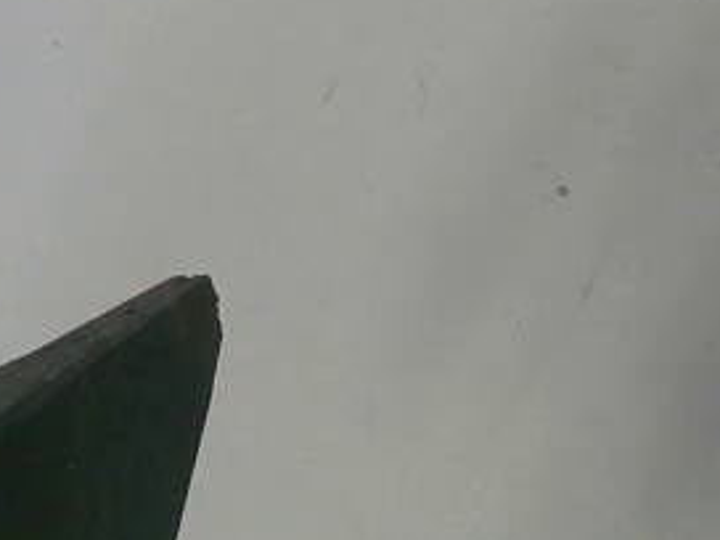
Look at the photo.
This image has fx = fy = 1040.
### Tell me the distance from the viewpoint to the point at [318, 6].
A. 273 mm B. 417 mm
B

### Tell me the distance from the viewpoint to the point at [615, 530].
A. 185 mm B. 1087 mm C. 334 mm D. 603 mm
C

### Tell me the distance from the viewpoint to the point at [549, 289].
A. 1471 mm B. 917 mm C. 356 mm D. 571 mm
C

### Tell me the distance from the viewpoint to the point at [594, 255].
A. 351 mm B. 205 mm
A

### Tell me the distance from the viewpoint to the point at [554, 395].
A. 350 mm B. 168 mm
A

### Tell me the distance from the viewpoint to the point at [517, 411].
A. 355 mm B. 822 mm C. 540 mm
A

